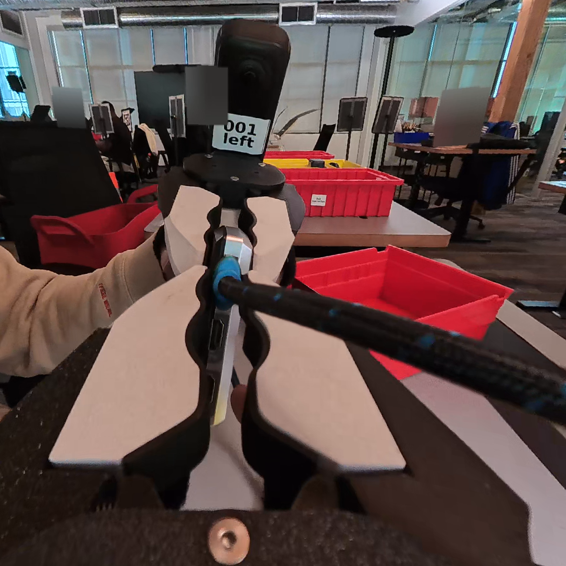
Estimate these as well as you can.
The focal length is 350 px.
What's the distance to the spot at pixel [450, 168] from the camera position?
Roughly 399.8 cm.

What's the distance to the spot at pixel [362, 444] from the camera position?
Roughly 6.9 cm.

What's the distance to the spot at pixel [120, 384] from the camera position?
Roughly 7.2 cm.

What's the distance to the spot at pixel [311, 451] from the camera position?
Roughly 6.6 cm.

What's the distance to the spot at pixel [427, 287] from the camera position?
Roughly 62.2 cm.

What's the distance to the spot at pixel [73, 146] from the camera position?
Roughly 111.4 cm.

